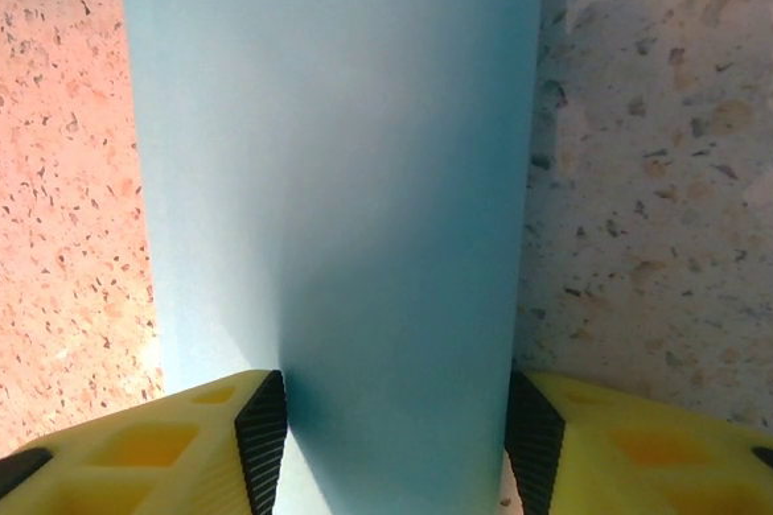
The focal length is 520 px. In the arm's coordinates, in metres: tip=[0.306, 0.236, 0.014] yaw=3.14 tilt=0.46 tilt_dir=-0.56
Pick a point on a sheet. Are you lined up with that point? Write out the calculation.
Sheet: pixel (336, 145)
Where the gripper would land: (398, 395)
Gap right in the picture ≈ -0.010 m
Gap up in the picture ≈ 0.045 m
Picture right, in the arm's axes = (cos(yaw), sin(yaw)) = (cos(3.14), sin(3.14)) = (-1.000, 0.002)
Picture up, in the arm's axes = (-sin(yaw), cos(yaw)) = (-0.002, -1.000)
Move = gap right × picture right + gap up × picture up = -0.010 × (-1.000, 0.002) + 0.045 × (-0.002, -1.000) = (0.010, -0.045) m
Goal = tip + move = (0.306, 0.236) + (0.010, -0.045) = (0.316, 0.191) m
Distance to move = √(0.010² + (-0.045)²) = 0.046 m
Lined up (within 0.02 m)? 0.046 ≥ 0.02, so no
